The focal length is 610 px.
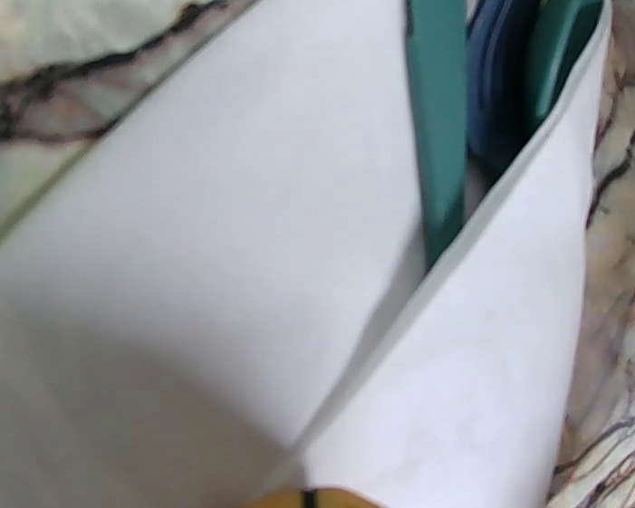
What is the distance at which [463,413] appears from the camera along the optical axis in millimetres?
114

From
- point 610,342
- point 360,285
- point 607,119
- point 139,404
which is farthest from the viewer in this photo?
point 610,342

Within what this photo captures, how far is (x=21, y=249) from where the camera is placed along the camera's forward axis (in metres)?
0.062

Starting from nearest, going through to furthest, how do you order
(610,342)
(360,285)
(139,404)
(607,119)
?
(139,404)
(360,285)
(607,119)
(610,342)

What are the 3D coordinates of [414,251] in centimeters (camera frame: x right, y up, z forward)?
(1.7, 0.0, 10.6)

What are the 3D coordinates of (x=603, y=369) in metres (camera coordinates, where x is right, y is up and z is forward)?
(0.096, -0.040, 0.184)

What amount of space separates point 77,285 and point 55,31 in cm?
3.0

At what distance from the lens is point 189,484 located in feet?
0.267

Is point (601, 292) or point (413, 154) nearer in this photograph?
point (413, 154)

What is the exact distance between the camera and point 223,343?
0.270 feet

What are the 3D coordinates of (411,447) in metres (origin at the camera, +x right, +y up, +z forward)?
(0.017, -0.036, 0.107)

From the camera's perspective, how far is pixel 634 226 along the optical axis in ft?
0.606

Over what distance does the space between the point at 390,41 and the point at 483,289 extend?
0.157ft

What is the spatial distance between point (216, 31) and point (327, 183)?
28mm

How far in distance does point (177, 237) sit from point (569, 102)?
8.2 cm

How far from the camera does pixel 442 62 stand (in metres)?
0.098

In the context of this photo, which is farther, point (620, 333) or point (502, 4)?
point (620, 333)

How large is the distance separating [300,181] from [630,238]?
0.475 ft

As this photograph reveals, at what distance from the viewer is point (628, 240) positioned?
0.182m

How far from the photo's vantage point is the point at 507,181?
109 mm

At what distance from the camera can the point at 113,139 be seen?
0.068 m

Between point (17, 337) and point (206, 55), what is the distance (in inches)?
1.66

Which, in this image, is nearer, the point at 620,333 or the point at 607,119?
the point at 607,119
